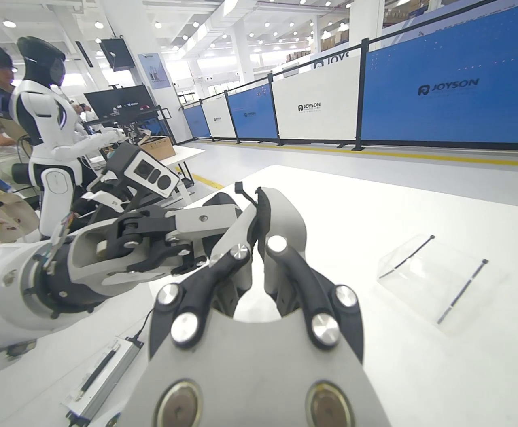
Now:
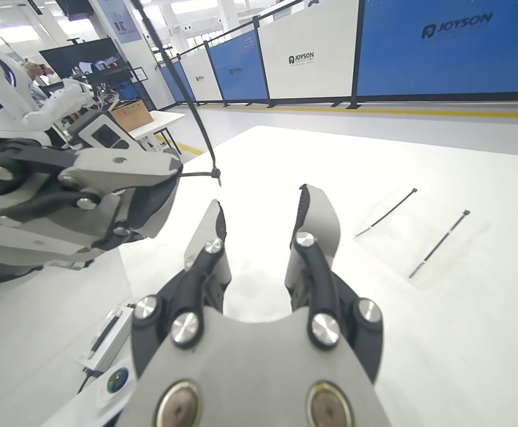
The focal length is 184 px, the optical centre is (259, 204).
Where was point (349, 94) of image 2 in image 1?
[353, 137]
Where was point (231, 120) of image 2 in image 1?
[243, 155]
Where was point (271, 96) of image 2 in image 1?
[281, 136]
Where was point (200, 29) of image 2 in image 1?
[219, 80]
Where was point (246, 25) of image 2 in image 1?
[261, 79]
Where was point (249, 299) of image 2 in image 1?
hidden
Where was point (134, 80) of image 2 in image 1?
[160, 118]
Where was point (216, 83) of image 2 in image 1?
[232, 123]
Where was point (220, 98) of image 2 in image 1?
[234, 136]
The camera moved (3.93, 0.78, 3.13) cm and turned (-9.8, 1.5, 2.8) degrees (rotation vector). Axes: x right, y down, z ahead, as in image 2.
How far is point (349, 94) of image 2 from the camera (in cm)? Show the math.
Match in image 1: (353, 137)
Lens distortion: small
Without the rotation = (353, 137) rotated by (9.8, -1.5, -2.8) degrees = (350, 95)
Shift in x = 350 - 349 = 1 px, too small to triangulate
Estimated depth ~ 218.2 cm
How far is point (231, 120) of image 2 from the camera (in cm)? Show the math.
Match in image 1: (243, 155)
Lens distortion: small
Without the rotation = (243, 155) rotated by (9.8, -1.5, -2.8) degrees = (234, 120)
Shift in x = 234 - 231 = 3 px, too small to triangulate
Estimated depth ~ 296.2 cm
